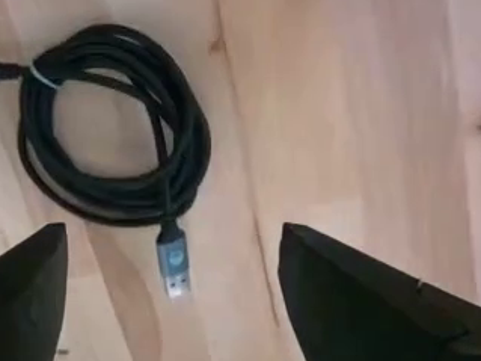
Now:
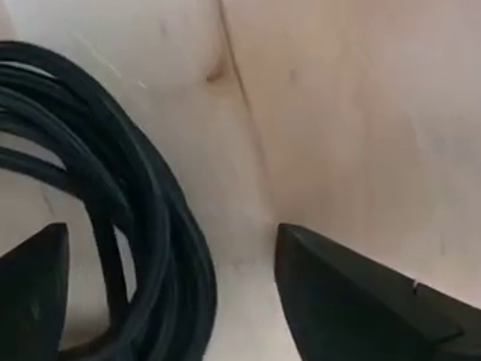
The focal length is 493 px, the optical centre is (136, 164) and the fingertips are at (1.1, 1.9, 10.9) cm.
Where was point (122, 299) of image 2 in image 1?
[164, 156]
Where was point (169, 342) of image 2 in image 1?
[188, 180]
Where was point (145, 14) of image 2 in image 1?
[180, 15]
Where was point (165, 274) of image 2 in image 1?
[188, 142]
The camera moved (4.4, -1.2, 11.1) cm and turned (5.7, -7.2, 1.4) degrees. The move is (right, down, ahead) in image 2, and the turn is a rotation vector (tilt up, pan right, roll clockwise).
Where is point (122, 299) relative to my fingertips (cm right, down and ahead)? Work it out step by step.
Same point in image 1: (164, 156)
Lens distortion: small
With the camera's turn undone = (164, 156) rotated by (-5.7, 7.2, -1.4) degrees = (228, 204)
Disparity in x = 228 − 122 = 106 px
Pixels from centre = 228 − 136 = 92 px
Depth = (focal length × move right − pixels from centre × move ahead) ÷ disparity = (493 × 4.4 − 92 × 11.1) ÷ 106 = (2169.2 − 1021.2) ÷ 106 = 1148 ÷ 106 = 10.8 cm
Right of the camera = (x − centre x) × depth ÷ focal length = (122 − 136) × 10.8 ÷ 493 = -0.3 cm
Down from the camera = (y − centre y) × depth ÷ focal length = (299 − 164) × 10.8 ÷ 493 = 3.0 cm
Offset = (right, down, depth) − fingertips = (-0.3, 3.0, 10.8) − (1.1, 1.9, 10.9) = (-1.4, 1.1, -0.1) cm
Between the fingers? maybe
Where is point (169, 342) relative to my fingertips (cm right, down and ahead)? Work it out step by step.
Same point in image 1: (188, 180)
Lens distortion: small
With the camera's turn undone = (188, 180) rotated by (-5.7, 7.2, -1.4) degrees = (254, 228)
Disparity in y = 228 − 342 = -114 px
Pixels from centre = 228 − 164 = 64 px
Depth = (focal length × move down − pixels from centre × move ahead) ÷ disparity = (493 × (-1.2) − 64 × 11.1) ÷ (-114) = (-591.6 − 710.4) ÷ (-114) = -1302 ÷ (-114) = 11.4 cm
Right of the camera = (x − centre x) × depth ÷ focal length = (169 − 136) × 11.4 ÷ 493 = 0.8 cm
Down from the camera = (y − centre y) × depth ÷ focal length = (342 − 164) × 11.4 ÷ 493 = 4.1 cm
Offset = (right, down, depth) − fingertips = (0.8, 4.1, 11.4) − (1.1, 1.9, 10.9) = (-0.3, 2.2, 0.5) cm
Between the fingers? no
